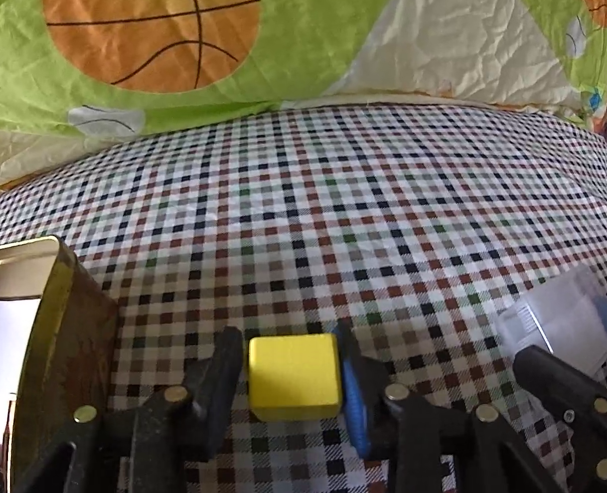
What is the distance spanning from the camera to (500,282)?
0.141 meters

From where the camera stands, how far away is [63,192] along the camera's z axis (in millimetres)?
202

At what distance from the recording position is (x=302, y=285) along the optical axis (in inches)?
5.73

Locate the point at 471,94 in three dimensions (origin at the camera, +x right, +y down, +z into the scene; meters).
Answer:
(0.182, -0.165, 0.265)

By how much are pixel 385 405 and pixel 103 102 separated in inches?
10.32

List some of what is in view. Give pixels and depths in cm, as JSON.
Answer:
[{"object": "open tin box", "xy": [63, 297], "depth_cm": 9.1}, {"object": "green basketball quilt", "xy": [143, 16], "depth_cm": 14.4}, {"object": "yellow block", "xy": [294, 377], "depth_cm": 9.1}]

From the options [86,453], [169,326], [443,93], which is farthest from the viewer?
[443,93]

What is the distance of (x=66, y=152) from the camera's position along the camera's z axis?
0.716 ft

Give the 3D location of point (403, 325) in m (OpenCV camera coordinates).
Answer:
(0.046, 0.035, 0.130)

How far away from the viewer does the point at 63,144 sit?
0.209m

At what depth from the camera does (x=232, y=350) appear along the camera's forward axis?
9.8 centimetres

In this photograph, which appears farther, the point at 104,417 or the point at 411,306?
the point at 411,306

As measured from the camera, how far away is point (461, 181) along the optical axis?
198mm

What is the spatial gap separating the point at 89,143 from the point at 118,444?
268 mm

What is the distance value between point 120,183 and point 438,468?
25.0 cm

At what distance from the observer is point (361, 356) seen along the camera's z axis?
3.71 inches

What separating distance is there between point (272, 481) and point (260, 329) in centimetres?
6.6

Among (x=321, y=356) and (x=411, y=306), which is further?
(x=411, y=306)
